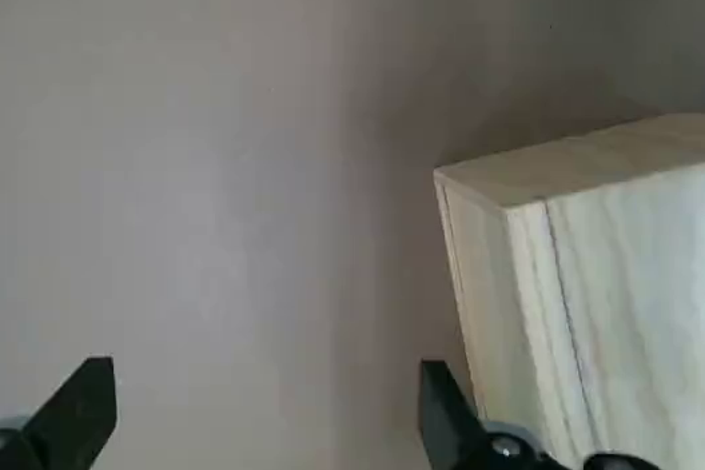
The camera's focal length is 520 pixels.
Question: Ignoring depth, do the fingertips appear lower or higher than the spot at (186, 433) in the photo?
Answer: higher

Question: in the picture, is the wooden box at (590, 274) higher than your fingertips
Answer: yes

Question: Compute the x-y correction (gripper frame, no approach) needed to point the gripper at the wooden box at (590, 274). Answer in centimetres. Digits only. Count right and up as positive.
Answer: 20.9, -2.7

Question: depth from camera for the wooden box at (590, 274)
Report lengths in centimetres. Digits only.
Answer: 35.8

